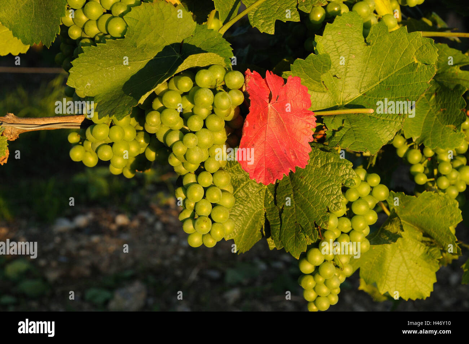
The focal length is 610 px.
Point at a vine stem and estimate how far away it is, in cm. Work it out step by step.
Location: (343, 112)
Edge pixels: (314, 113), (374, 110)
Apparent size = √((374 - 314)² + (113 - 110)²) = 60 px
Real size ≈ 5.3 cm
Depth = focal length × real size / apparent size = 610 × 5.3 / 60 = 53.9 cm
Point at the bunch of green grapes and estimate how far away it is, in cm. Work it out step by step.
Location: (201, 145)
Edge pixels: (196, 72), (207, 246)
Apparent size = √((207 - 196)² + (246 - 72)²) = 174 px
Real size ≈ 14.6 cm
Depth = focal length × real size / apparent size = 610 × 14.6 / 174 = 51.2 cm
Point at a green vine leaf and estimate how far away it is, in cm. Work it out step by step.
Location: (366, 78)
Edge pixels: (325, 119), (417, 33)
Apparent size = √((417 - 325)² + (119 - 33)²) = 126 px
Real size ≈ 11.2 cm
Depth = focal length × real size / apparent size = 610 × 11.2 / 126 = 54.2 cm
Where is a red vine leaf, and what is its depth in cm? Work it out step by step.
Location: (276, 126)
Edge pixels: (271, 183), (279, 77)
Apparent size = √((279 - 271)² + (183 - 77)²) = 106 px
Real size ≈ 8.9 cm
Depth = focal length × real size / apparent size = 610 × 8.9 / 106 = 51.2 cm
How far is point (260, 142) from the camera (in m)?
0.51
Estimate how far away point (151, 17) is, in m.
0.51
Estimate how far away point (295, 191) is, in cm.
55.1
